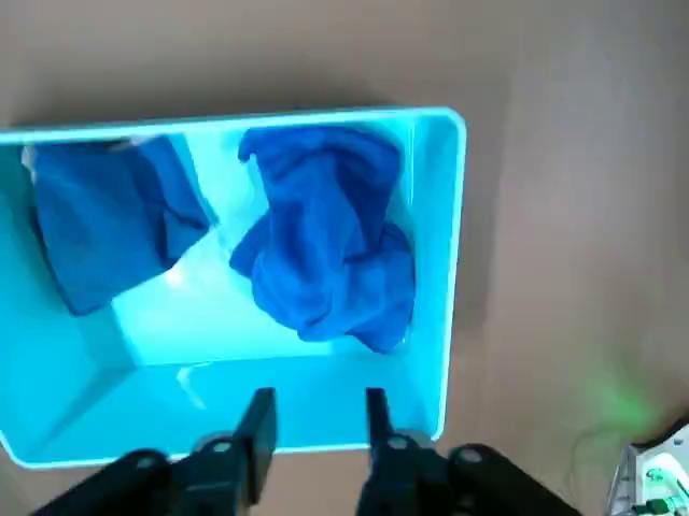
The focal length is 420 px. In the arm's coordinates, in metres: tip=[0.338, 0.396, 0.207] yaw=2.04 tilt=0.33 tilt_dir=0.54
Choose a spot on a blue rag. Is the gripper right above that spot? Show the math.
Blue rag: pixel (328, 268)
Where the gripper would land: (328, 251)
Gap right in the picture ≈ -0.001 m
Gap up in the picture ≈ -0.012 m
Picture right, in the arm's axes = (cos(yaw), sin(yaw)) = (cos(2.04), sin(2.04)) = (-0.452, 0.892)
Picture up, in the arm's axes = (-sin(yaw), cos(yaw)) = (-0.892, -0.452)
Move = gap right * picture right + gap up * picture up = -0.001 * (-0.452, 0.892) + (-0.012) * (-0.892, -0.452) = (0.011, 0.005) m
Target = tip + move = (0.338, 0.396) + (0.011, 0.005) = (0.349, 0.401) m
Length of the move = sqrt(0.011^2 + 0.005^2) = 0.012 m
Lined up (within 0.02 m)? 0.012 < 0.02, so yes
